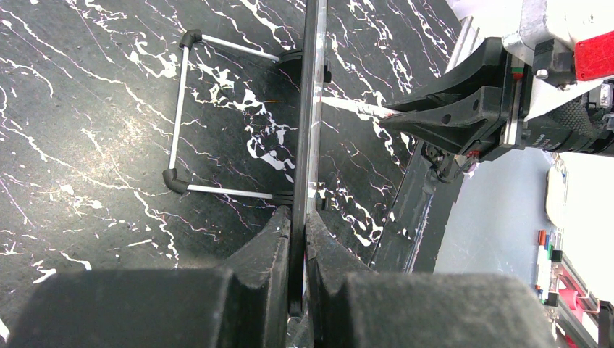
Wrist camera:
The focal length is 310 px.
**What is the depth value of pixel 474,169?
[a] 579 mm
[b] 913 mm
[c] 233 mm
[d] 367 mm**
a

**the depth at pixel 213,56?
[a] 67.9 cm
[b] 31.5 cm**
b

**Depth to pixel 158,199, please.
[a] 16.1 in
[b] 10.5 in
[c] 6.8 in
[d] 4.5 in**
b

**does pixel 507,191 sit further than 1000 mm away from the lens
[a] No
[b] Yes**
a

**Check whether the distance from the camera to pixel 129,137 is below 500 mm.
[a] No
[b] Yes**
b

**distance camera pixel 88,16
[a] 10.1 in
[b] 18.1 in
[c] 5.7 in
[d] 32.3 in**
a

